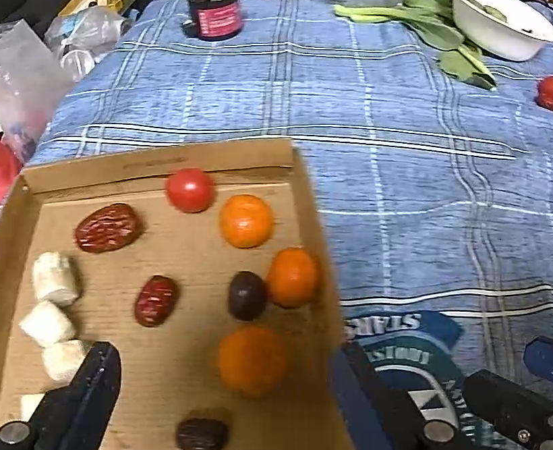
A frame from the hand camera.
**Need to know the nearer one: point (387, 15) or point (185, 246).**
point (185, 246)

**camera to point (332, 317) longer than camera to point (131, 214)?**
no

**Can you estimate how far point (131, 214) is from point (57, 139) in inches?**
5.6 in

